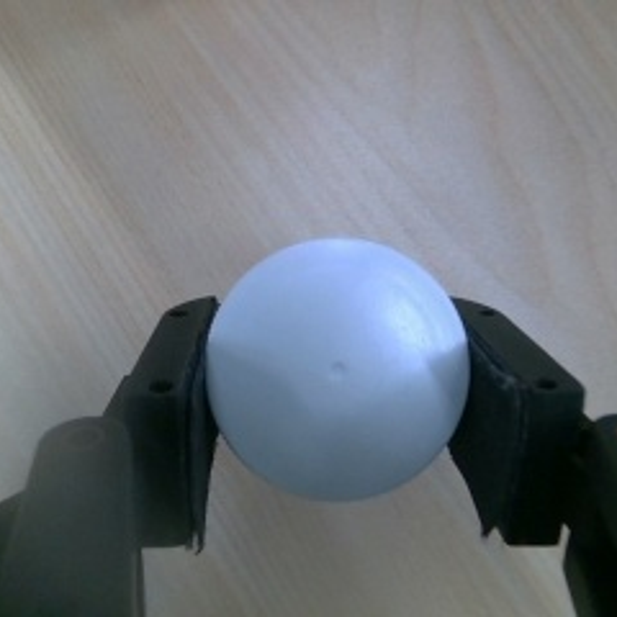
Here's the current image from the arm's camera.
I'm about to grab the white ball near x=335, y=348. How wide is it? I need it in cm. 4.0
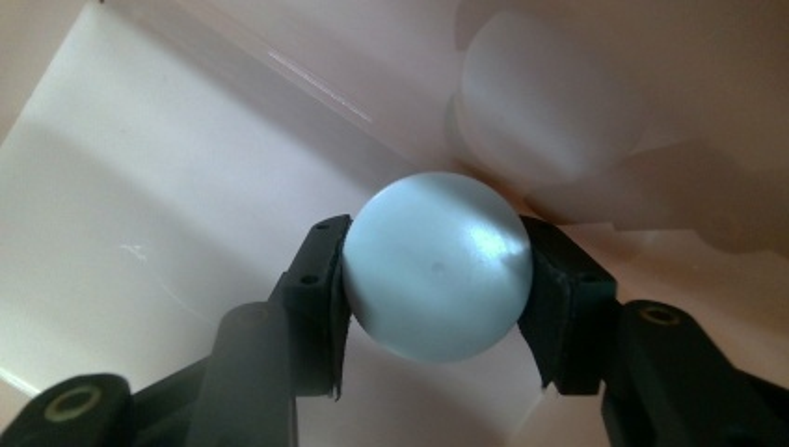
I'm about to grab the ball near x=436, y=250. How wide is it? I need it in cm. 4.0
